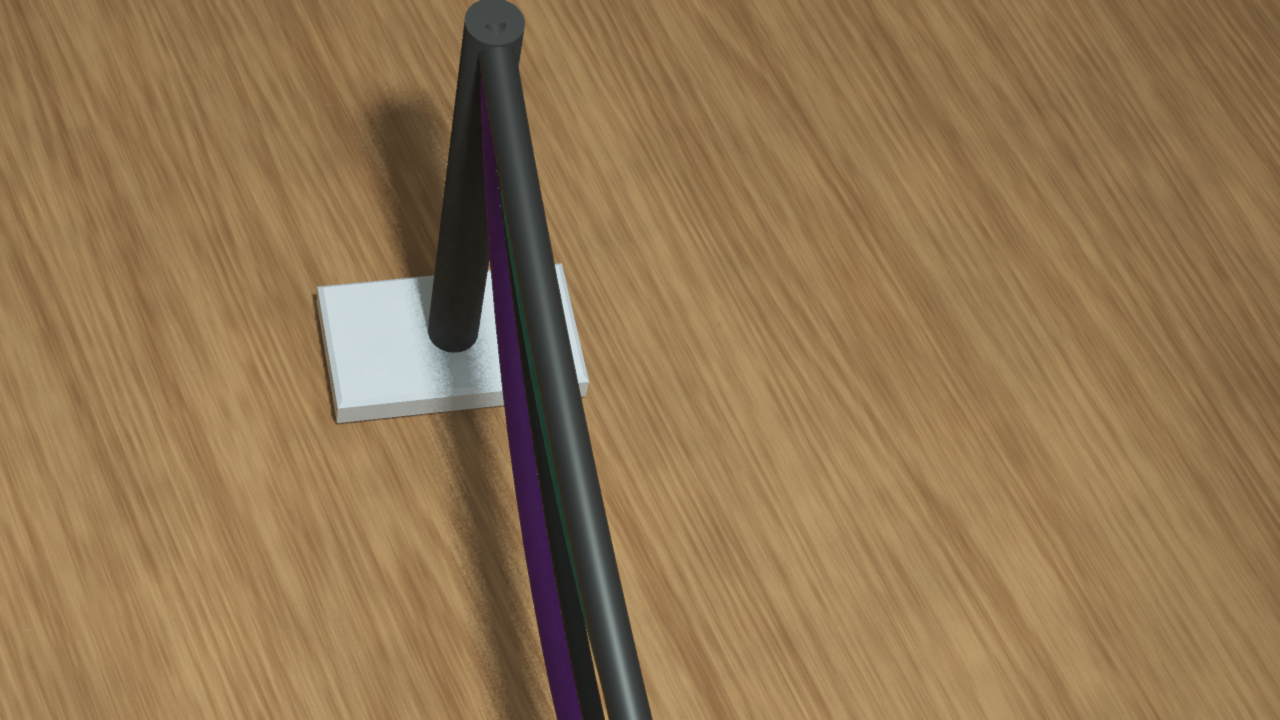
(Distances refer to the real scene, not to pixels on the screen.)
Question: Point (324, 298) and point (436, 187): distance? Tell me briefly.
Answer: roughly 8.3cm

Question: Camera distance of point (444, 214)? Tell me briefly.
Answer: It's about 91.0cm away.

Question: Quick one: depth of point (574, 508)? Tell me briefly.
Answer: Estimated at 75.8cm.

